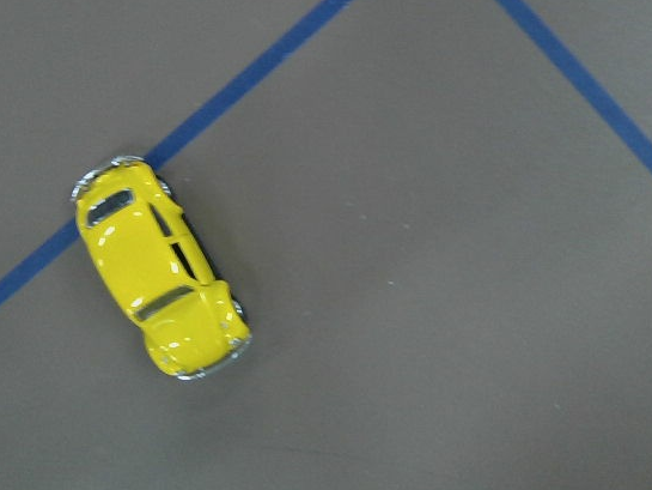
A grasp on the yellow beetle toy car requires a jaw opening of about 44 mm.
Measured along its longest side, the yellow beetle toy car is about 110 mm.
